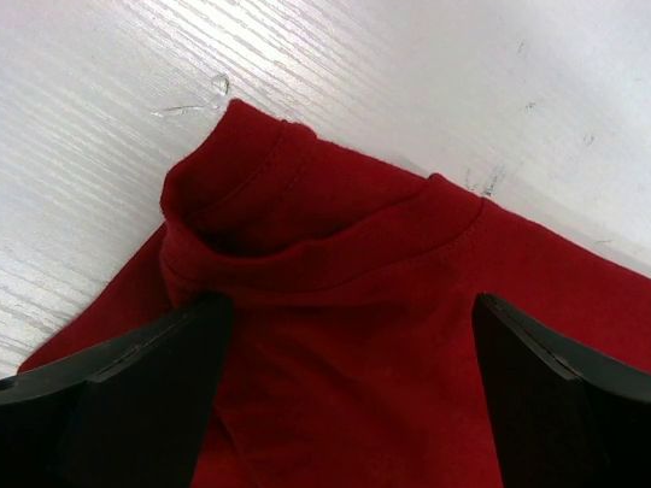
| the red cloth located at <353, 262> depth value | 14.9 centimetres |
